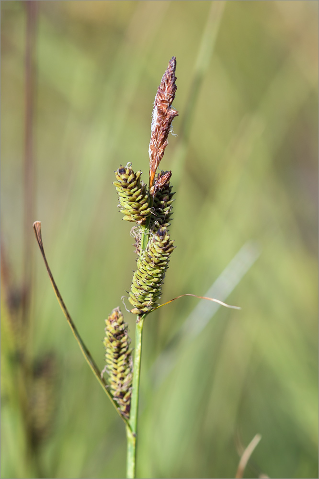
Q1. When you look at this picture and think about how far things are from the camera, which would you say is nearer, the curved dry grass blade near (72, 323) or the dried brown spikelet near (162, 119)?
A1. the dried brown spikelet

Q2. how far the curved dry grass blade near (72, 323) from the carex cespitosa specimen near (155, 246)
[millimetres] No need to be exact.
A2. 30 millimeters

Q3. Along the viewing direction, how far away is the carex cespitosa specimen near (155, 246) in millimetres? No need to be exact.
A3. 80 millimeters

